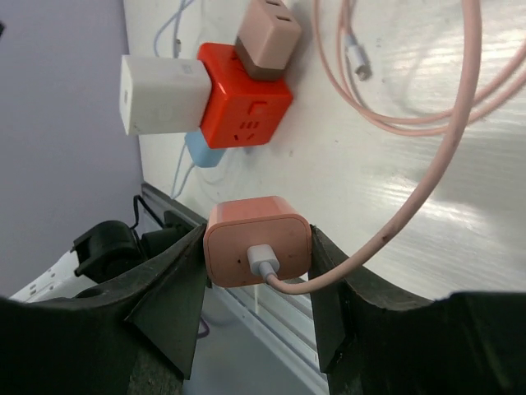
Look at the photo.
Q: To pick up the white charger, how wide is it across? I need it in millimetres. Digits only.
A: 62
